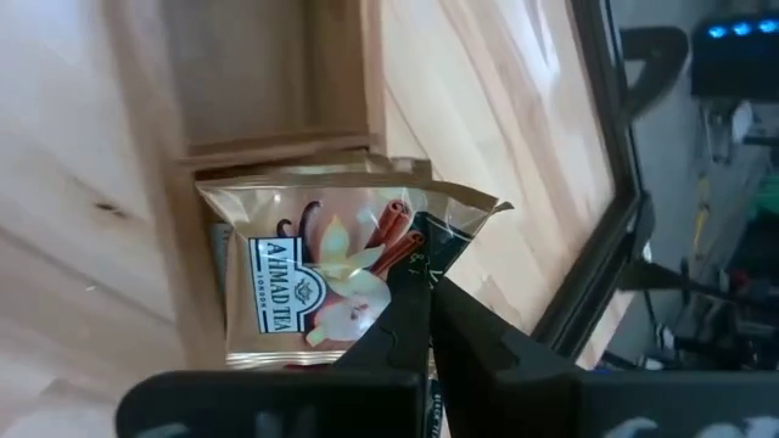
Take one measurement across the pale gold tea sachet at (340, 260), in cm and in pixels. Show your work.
Actual size ≈ 6.5 cm
Edges: (225, 277), (469, 242)
Size in pixels = √((469 - 225)² + (277 - 242)²) = 246 px
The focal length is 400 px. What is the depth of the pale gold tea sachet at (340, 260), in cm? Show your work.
Depth = focal length × actual size / size in pixels = 400 × 6.5 / 246 = 10.6 cm
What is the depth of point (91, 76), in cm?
13.0
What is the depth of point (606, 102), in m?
0.34
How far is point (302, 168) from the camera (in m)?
0.12
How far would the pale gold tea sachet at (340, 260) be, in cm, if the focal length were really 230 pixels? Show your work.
Depth = focal length × actual size / size in pixels = 230 × 6.5 / 246 = 6.1 cm
